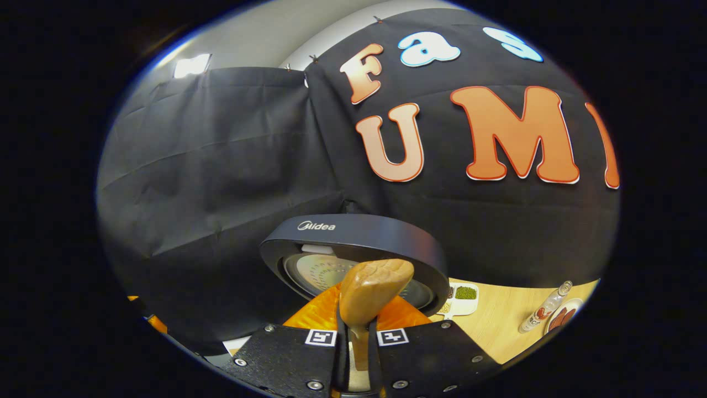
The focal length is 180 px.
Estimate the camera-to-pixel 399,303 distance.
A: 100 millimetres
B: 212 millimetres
A: 100 millimetres
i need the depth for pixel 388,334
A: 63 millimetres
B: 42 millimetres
A: 63 millimetres
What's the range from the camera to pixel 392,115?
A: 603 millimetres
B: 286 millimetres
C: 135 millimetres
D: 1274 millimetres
A: 603 millimetres
